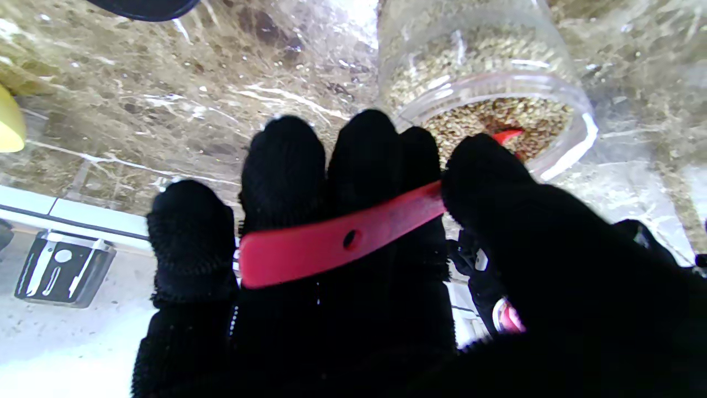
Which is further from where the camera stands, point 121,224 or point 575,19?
point 121,224

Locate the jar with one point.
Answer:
(486, 100)

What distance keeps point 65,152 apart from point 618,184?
579 millimetres

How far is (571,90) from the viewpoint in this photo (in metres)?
0.100

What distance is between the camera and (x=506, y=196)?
70mm

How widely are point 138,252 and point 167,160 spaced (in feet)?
1.076

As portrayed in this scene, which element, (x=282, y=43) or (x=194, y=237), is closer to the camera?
(x=194, y=237)

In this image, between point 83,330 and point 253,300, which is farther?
point 83,330

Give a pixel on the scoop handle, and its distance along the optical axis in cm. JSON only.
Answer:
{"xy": [332, 244], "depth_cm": 7.2}

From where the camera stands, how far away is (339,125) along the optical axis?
0.249 meters

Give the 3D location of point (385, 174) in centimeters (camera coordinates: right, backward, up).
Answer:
(1.1, -7.8, 0.6)

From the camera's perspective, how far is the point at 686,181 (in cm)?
29.9

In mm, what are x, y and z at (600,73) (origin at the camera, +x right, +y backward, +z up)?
(165, -190, 79)

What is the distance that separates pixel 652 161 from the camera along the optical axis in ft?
0.895

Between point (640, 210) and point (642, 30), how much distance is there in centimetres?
30.4

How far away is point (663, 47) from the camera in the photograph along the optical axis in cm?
17.2

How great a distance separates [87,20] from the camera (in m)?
0.174

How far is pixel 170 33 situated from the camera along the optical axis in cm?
18.0

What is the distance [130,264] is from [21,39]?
441 millimetres
